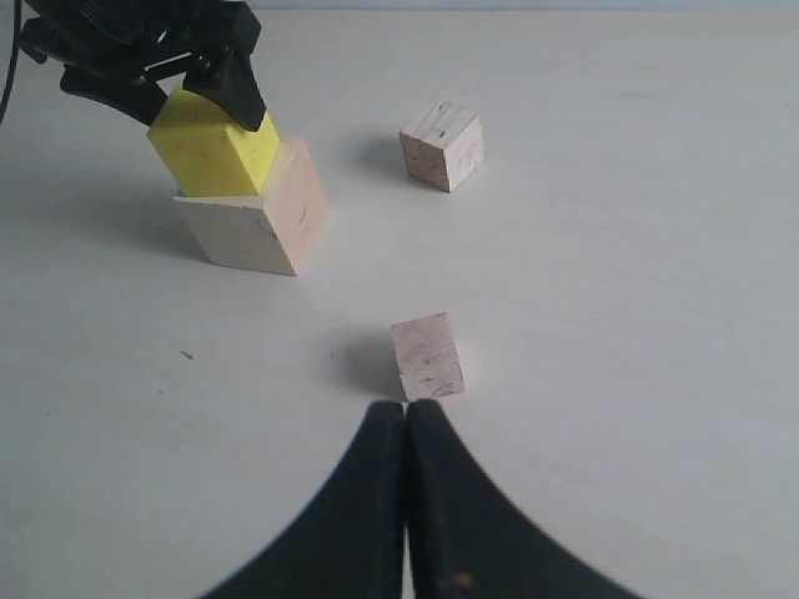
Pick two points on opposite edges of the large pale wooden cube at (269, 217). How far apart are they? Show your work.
Actual size ≈ 11.0 cm
Edges: (204, 250), (323, 190)
Size in the image = √((323 − 204)² + (250 − 190)²) = 133 px
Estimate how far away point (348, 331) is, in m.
0.46
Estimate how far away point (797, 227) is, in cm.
44.3
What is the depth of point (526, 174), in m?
0.53
